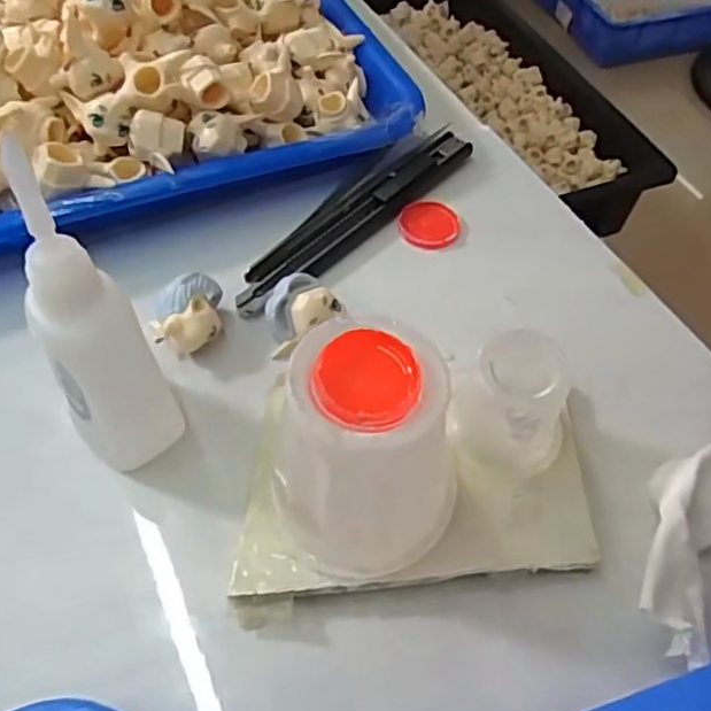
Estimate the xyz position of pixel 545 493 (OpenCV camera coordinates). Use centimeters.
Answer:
(5.9, 4.3, 21.6)

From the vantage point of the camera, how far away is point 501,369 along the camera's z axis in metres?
0.200

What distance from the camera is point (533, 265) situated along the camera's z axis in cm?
28.4

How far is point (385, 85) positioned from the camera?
314mm

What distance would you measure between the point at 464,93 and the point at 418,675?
71.7cm

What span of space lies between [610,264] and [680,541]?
0.127 metres

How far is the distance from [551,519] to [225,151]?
183 millimetres

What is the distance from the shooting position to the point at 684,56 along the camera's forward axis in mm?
1713

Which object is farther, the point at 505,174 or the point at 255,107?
the point at 505,174

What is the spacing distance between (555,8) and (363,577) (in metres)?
1.908

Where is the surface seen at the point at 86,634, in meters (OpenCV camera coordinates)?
(-0.076, 0.078, 0.198)

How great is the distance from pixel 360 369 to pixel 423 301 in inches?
4.18

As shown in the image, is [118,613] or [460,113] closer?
[118,613]

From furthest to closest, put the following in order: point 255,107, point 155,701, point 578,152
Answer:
point 578,152 → point 255,107 → point 155,701

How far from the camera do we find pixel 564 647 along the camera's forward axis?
198 millimetres

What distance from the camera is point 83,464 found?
22.8cm

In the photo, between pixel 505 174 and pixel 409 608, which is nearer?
pixel 409 608

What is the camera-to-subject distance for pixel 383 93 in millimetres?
316

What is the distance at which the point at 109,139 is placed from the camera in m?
0.269

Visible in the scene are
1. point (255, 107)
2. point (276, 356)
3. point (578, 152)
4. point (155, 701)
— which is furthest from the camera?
point (578, 152)

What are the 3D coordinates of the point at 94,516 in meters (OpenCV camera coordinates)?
(-0.081, 0.050, 0.219)

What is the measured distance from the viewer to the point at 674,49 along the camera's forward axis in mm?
1691

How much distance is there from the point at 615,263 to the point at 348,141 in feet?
0.400
